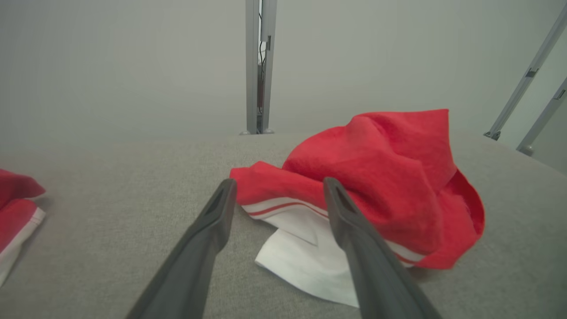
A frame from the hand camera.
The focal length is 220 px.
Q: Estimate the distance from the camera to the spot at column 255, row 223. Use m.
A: The depth is 0.206m.
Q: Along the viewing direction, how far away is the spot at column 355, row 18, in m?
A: 0.568m.
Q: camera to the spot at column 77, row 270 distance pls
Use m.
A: 0.157m, roughly.
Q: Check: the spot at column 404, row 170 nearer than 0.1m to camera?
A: no
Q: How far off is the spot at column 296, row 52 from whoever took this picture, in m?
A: 0.590m.
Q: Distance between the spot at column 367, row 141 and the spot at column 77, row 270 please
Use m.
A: It's about 0.250m.
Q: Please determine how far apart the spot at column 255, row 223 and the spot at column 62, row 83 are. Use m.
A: They're about 0.632m apart.
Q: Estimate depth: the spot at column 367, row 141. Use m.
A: The depth is 0.182m.
